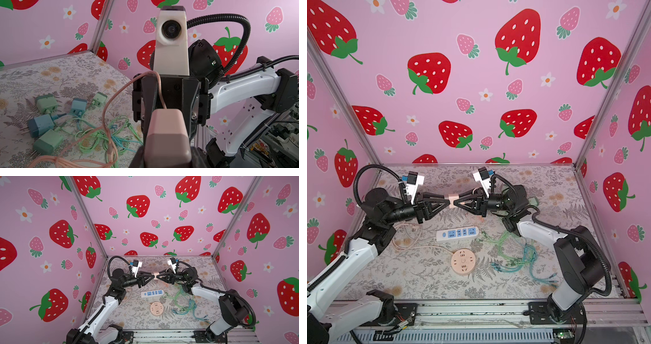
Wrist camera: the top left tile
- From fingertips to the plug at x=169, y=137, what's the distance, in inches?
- 0.6 in
